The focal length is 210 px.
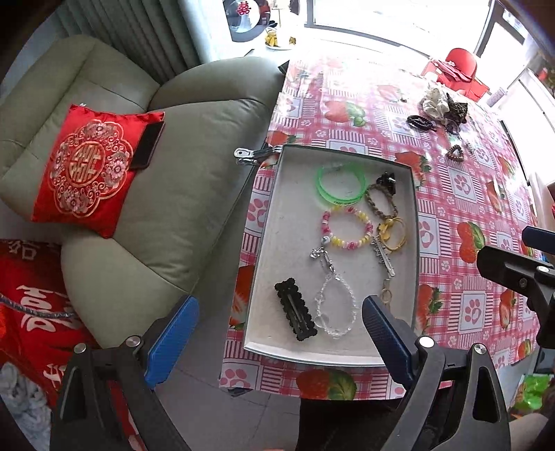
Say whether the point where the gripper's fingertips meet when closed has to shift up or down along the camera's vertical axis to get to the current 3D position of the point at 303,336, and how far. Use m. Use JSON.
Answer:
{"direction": "down", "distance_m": 0.089}

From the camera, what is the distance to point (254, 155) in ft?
1.192

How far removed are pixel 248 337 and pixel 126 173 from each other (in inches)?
21.27

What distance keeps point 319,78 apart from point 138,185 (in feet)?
1.754

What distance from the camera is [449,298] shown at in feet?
0.818

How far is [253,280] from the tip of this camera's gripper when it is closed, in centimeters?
12.4

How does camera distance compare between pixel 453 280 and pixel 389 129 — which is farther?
pixel 389 129

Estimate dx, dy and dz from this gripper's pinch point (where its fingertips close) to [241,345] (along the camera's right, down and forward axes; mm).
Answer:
(-49, 106, 119)

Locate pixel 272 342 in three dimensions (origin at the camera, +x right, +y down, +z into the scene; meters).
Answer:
(-0.009, 0.138, 0.254)

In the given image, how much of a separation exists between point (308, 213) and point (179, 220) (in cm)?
28.9

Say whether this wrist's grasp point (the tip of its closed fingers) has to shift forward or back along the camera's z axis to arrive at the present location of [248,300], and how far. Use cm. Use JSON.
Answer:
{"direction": "forward", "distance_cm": 13.4}

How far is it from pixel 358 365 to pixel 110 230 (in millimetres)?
631

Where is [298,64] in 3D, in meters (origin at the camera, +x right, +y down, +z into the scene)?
(0.050, -0.448, 0.421)

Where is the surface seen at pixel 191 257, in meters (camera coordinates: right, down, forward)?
(-0.189, 0.045, 0.432)

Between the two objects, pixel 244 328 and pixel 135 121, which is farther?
pixel 135 121

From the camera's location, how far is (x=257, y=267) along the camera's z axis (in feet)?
0.843

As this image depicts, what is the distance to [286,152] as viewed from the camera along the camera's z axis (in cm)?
31.3

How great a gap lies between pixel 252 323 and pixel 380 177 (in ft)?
0.945

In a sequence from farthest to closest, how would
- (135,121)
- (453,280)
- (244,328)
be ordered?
(135,121)
(453,280)
(244,328)

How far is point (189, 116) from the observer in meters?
0.508

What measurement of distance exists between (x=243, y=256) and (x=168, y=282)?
229mm

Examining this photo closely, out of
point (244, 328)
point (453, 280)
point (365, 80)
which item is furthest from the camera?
point (365, 80)

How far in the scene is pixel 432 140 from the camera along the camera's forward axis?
338 millimetres

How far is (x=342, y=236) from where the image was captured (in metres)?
0.287

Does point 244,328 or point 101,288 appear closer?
point 244,328

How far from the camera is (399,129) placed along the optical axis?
349 mm

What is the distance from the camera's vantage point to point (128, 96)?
21.03 inches
